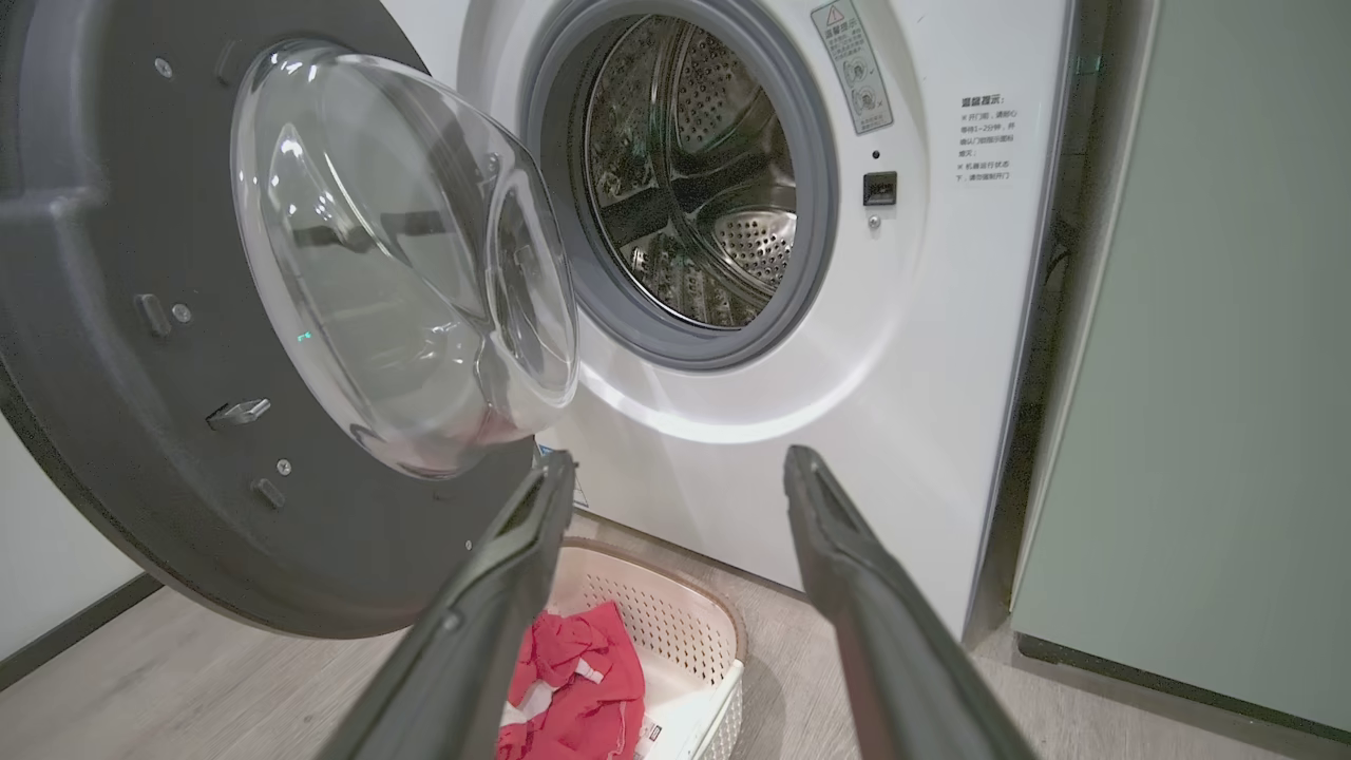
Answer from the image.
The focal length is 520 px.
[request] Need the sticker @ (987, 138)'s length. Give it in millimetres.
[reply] 50 millimetres.
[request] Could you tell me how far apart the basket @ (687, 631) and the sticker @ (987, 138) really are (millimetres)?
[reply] 500 millimetres.
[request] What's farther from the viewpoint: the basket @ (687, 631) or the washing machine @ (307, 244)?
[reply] The basket.
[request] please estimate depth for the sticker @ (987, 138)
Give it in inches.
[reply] 11.6 inches.
